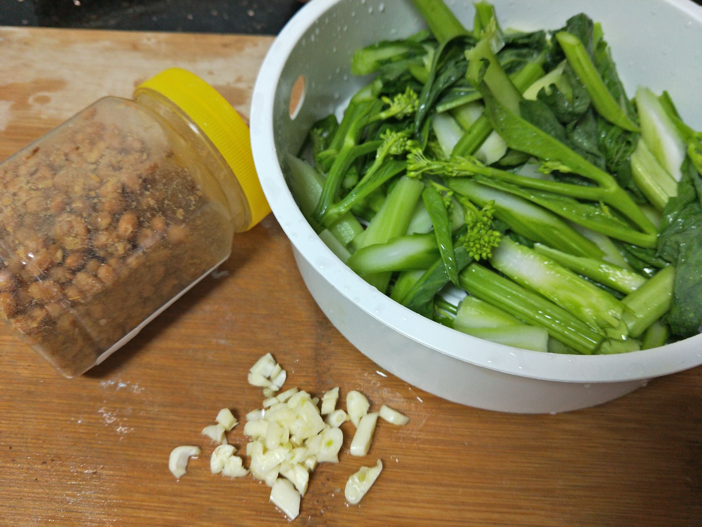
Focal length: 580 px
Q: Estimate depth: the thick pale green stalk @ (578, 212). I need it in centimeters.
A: 23.8 cm.
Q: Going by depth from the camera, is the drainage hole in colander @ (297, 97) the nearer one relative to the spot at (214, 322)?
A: No.
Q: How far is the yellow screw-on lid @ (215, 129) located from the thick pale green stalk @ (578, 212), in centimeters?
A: 15.3 cm.
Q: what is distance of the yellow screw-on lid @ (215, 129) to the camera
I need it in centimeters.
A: 23.9 cm.
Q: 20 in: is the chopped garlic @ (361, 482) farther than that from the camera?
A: No.
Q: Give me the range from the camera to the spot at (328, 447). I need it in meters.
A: 0.226 m.
